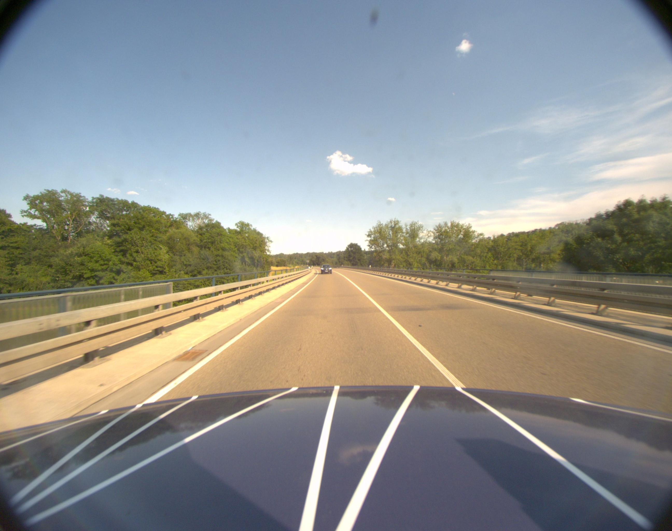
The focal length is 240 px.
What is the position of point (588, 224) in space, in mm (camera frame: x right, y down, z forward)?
(25527, -4466, 23951)

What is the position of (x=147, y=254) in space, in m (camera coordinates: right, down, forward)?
(-42.67, -3.06, 53.18)

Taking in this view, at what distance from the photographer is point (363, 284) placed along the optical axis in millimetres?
19221

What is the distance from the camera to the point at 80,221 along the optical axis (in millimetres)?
69665

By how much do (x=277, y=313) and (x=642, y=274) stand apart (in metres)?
29.4

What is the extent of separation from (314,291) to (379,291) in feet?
13.7

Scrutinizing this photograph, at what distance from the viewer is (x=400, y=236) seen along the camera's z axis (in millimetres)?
76896

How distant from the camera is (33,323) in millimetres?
3572

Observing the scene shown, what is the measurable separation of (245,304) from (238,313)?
176 cm

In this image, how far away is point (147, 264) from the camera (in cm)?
4572

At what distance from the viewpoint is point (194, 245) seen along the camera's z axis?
7609 centimetres

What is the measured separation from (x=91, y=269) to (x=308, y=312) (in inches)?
2151

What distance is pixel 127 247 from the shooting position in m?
46.1

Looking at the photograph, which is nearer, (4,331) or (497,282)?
(4,331)

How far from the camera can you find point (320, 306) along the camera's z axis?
9.45m

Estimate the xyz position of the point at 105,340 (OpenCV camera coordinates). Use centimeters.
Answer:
(-335, 104, 341)

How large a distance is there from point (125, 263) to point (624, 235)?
71605 mm

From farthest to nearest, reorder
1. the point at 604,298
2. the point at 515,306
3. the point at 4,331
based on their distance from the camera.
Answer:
the point at 515,306
the point at 604,298
the point at 4,331

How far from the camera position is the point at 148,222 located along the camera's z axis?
48956 millimetres

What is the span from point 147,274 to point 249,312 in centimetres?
4898

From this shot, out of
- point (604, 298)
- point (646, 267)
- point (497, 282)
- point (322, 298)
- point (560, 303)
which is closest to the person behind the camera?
point (604, 298)

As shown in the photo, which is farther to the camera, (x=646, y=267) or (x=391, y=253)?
(x=391, y=253)
